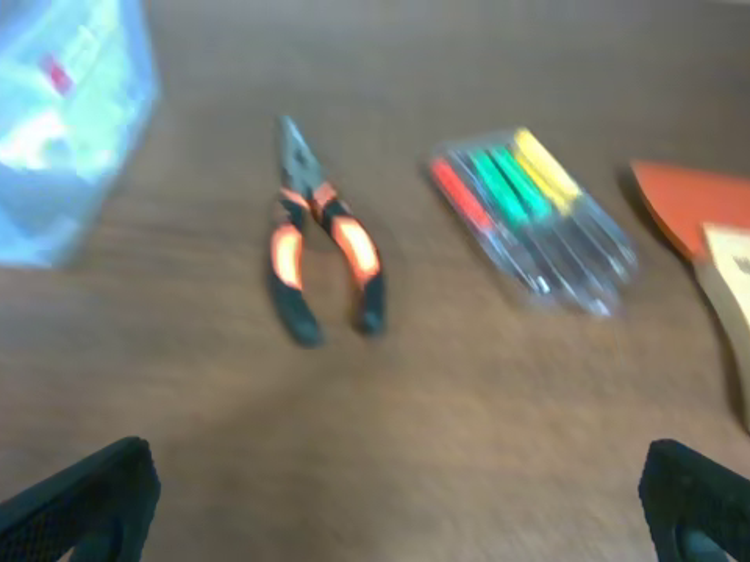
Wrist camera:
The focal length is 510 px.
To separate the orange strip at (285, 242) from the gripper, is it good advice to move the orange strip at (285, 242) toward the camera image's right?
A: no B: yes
A
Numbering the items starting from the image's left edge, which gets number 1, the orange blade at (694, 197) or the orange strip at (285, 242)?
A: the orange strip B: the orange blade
A
